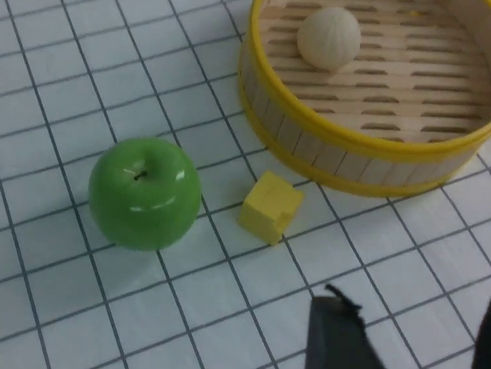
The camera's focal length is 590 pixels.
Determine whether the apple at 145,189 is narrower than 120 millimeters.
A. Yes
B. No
A.
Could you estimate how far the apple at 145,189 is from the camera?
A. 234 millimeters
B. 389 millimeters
B.
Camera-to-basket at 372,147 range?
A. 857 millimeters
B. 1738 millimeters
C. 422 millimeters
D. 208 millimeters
C.
